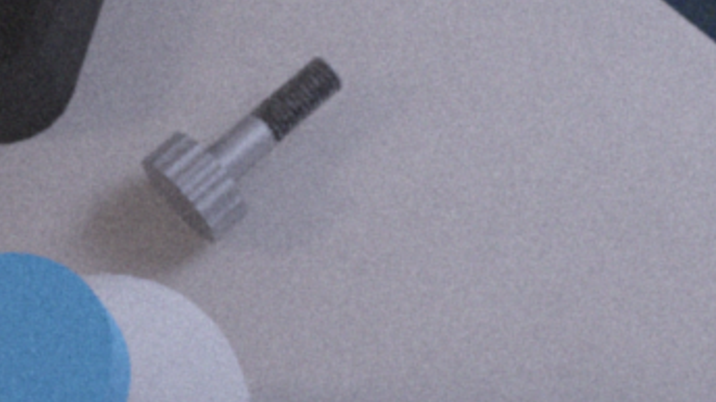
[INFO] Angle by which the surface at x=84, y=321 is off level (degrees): 0 deg
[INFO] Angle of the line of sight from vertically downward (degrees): 23 deg
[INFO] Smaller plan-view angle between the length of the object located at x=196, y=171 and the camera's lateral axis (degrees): 46 deg
